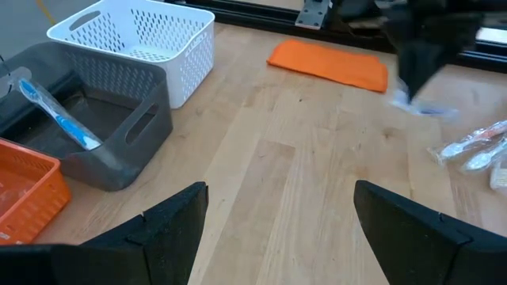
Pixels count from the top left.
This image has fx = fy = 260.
- If this photo were flipped left-to-right, on which side would the grey bin seen at [109, 88] appear, right or left?
= right
- On a centred gripper, which side is a bumper pad against the grey bin seen at [109, 88] least needed, left or right?
= right
